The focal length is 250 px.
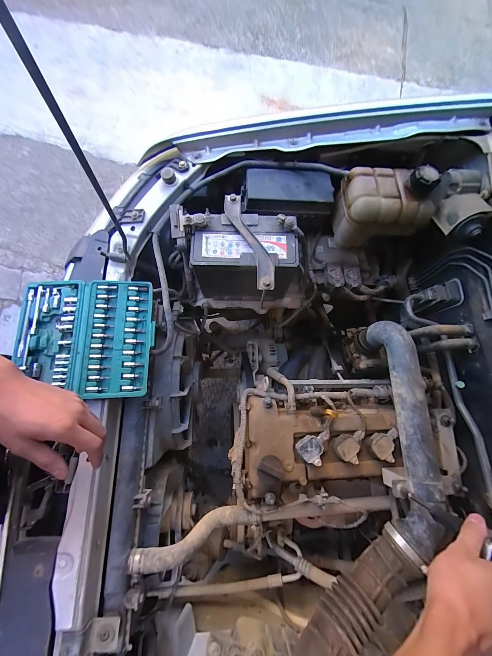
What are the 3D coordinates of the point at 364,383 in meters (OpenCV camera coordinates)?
(0.308, 0.144, 0.659)

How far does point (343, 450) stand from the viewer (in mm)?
541

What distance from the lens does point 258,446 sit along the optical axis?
0.540 metres

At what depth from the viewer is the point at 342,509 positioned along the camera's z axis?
1.912 feet

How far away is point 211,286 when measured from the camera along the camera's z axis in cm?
63.3

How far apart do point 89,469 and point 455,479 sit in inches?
27.23

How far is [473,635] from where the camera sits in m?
0.242

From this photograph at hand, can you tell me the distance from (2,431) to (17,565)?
0.310 m

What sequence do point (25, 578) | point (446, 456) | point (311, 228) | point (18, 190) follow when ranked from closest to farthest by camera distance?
point (25, 578)
point (446, 456)
point (311, 228)
point (18, 190)

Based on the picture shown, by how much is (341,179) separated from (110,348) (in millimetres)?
638

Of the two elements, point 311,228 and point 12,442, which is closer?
point 12,442

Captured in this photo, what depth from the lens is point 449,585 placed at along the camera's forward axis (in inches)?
10.70

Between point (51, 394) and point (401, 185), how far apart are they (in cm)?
76.5

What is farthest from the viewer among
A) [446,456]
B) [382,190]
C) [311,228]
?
[311,228]

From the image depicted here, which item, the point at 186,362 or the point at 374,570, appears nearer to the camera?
the point at 374,570

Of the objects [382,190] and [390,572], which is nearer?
[390,572]

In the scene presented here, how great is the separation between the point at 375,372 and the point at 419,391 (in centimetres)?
13.8

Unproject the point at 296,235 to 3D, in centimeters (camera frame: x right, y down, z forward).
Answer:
(10.8, -19.7, 54.4)

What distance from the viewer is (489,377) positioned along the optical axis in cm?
55.0

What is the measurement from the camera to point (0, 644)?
1.329 ft

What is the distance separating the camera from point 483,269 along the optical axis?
57.2 cm

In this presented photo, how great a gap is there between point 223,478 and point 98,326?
115.4 cm

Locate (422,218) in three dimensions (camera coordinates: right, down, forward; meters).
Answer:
(0.402, -0.250, 0.580)
